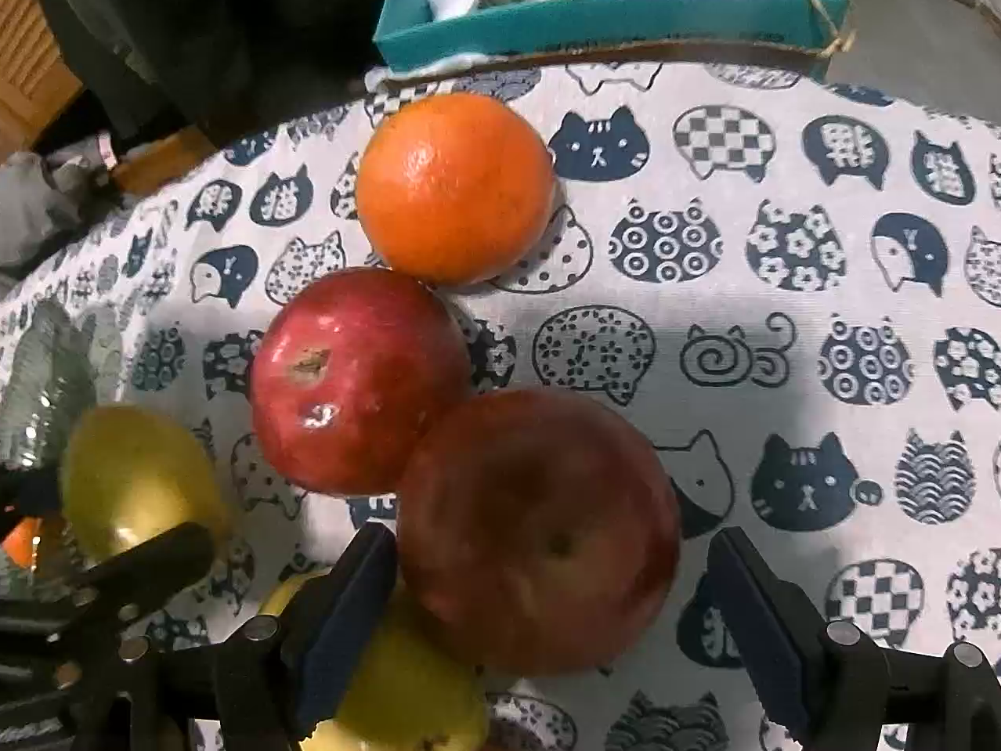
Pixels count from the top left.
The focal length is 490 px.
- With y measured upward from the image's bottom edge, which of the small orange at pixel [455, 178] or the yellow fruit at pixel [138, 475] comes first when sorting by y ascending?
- The yellow fruit
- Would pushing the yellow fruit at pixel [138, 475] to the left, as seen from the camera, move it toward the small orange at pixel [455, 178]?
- No
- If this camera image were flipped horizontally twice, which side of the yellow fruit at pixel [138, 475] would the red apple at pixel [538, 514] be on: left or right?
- Right
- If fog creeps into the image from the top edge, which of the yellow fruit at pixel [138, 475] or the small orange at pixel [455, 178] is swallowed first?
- The small orange
